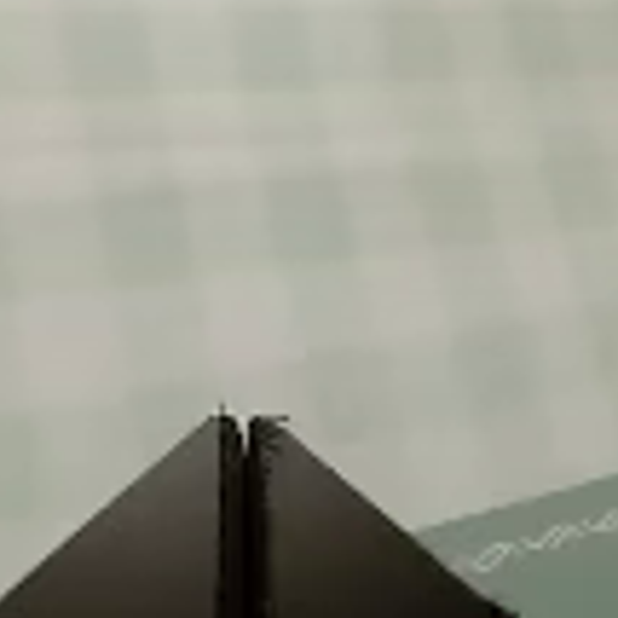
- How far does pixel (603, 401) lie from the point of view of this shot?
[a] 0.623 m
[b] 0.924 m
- [a]
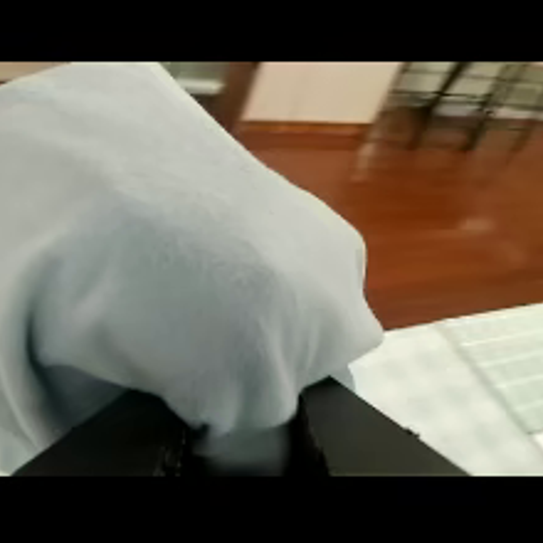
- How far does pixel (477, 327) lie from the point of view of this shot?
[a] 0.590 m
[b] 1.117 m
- [b]
